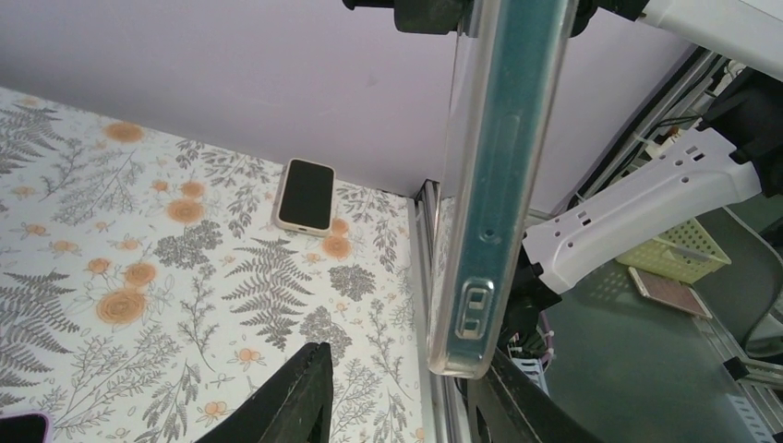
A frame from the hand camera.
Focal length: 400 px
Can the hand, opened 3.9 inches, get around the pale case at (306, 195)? Yes.
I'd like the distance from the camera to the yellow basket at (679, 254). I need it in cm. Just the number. 73.3
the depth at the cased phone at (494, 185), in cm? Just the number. 6.0
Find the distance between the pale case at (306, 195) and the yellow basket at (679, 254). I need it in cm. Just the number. 68.0
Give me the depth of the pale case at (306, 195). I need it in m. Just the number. 0.582
